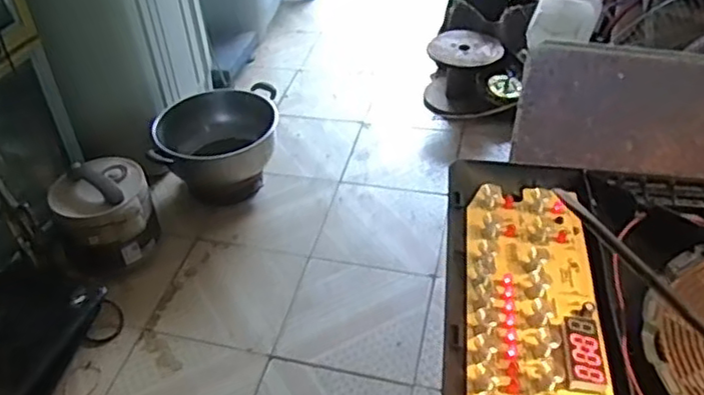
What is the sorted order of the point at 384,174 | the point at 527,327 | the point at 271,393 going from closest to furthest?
1. the point at 527,327
2. the point at 271,393
3. the point at 384,174

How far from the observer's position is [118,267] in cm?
152.8

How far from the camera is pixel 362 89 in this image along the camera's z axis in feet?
7.496

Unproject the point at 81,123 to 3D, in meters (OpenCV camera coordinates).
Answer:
(-0.716, -0.197, 1.639)

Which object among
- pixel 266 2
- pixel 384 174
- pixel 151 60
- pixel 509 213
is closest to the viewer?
pixel 509 213

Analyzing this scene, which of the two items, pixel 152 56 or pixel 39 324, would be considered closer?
pixel 39 324

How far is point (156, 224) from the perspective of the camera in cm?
157.8

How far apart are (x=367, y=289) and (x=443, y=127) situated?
0.777 meters

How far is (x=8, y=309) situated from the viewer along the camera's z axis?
131.3 cm

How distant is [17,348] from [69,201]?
0.358 m

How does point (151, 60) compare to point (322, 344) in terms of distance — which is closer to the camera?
point (322, 344)

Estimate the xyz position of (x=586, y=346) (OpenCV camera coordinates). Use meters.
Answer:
(0.119, 0.076, 0.343)

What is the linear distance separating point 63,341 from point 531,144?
3.750 ft

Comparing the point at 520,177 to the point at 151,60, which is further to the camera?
the point at 151,60

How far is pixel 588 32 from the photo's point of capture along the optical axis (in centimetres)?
205.0

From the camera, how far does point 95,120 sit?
165.4 cm

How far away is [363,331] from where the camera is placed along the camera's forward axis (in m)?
1.406

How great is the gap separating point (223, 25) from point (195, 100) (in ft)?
1.894

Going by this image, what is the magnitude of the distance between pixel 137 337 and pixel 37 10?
80.7 cm

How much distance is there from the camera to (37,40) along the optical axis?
147.0 cm

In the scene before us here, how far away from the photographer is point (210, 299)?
1.488 meters

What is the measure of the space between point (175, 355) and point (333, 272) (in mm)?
428

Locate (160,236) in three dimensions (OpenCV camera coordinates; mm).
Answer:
(-487, 99, 1594)
